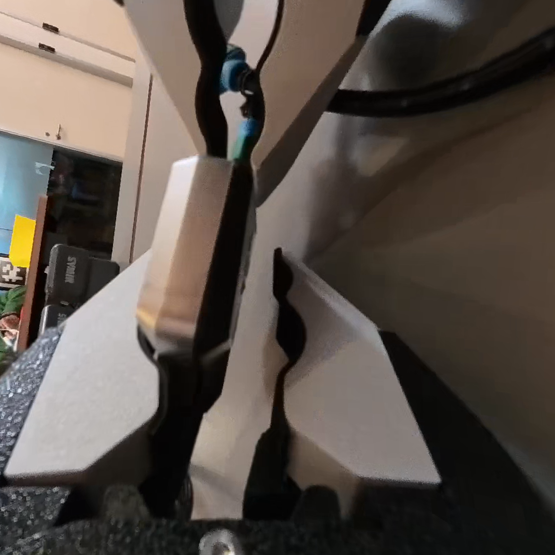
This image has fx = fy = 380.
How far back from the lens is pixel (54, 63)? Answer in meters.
Depth: 3.702 meters.
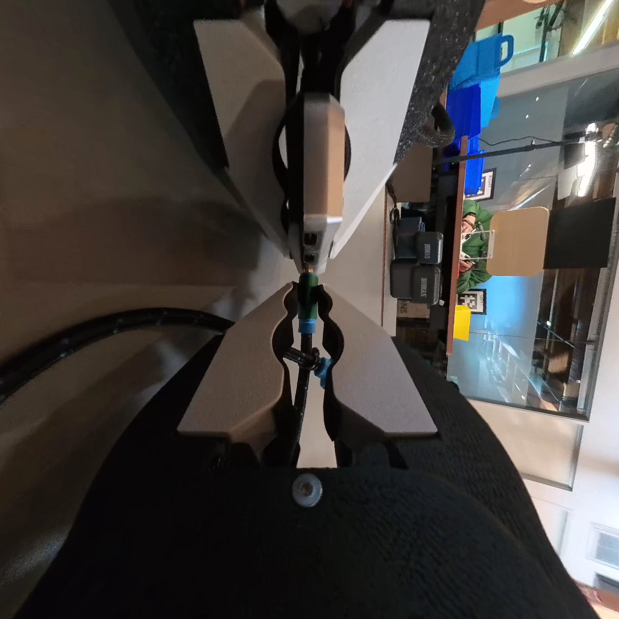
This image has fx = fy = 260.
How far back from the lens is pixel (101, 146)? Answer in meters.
Depth: 0.080 meters.
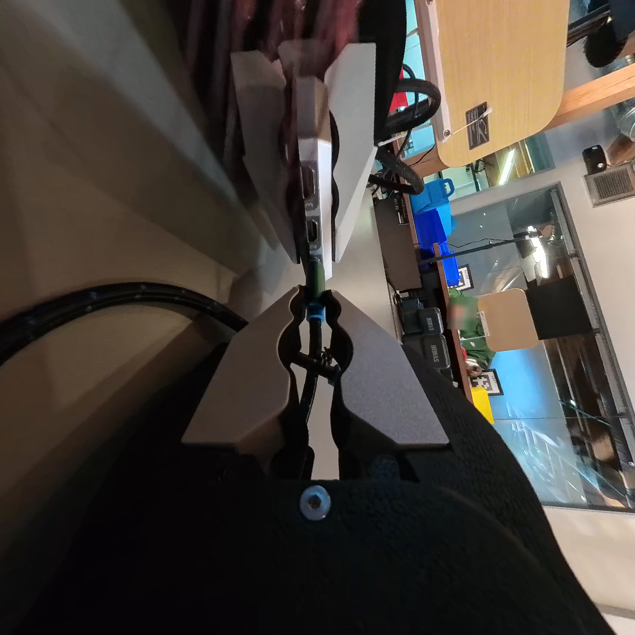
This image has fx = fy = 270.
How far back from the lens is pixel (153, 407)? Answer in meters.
Depth: 0.088 meters.
